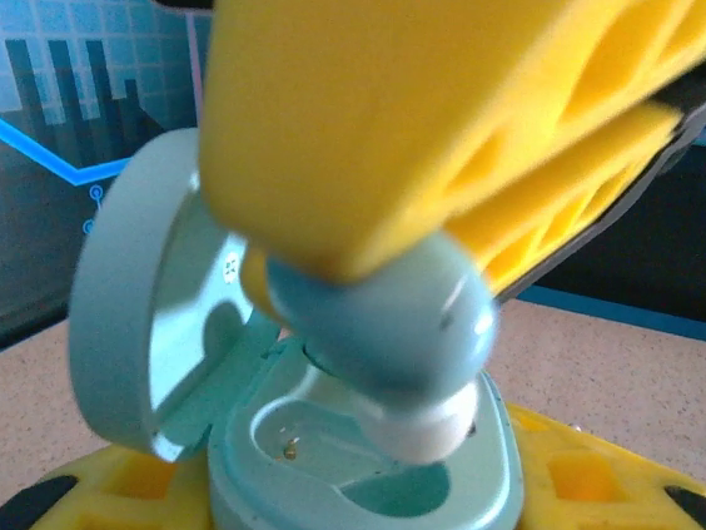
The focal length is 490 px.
- Which object lies further away from the lens, the spot at pixel (701, 390) or the spot at pixel (105, 335)?
(1) the spot at pixel (701, 390)
(2) the spot at pixel (105, 335)
- 1
- Estimate depth: the spot at pixel (113, 68).
(1) 57.7 cm
(2) 37.0 cm
(3) 90.0 cm
- 1
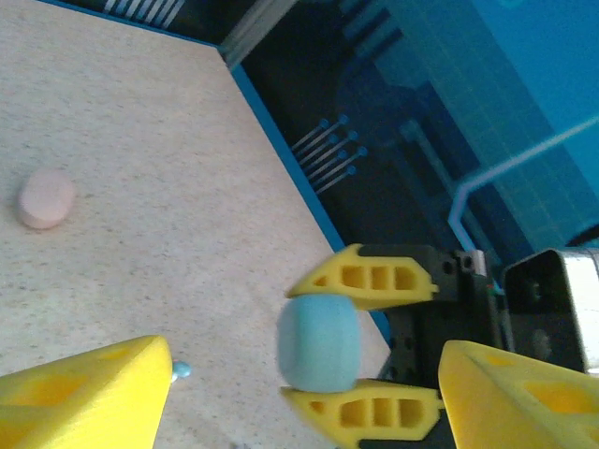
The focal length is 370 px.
- Which object lies further away from the lens, the spot at pixel (103, 27) or the spot at pixel (226, 87)?
(1) the spot at pixel (103, 27)
(2) the spot at pixel (226, 87)
- 2
- Estimate depth: the spot at pixel (553, 253).
(1) 12.0 cm
(2) 25.8 cm
- 1
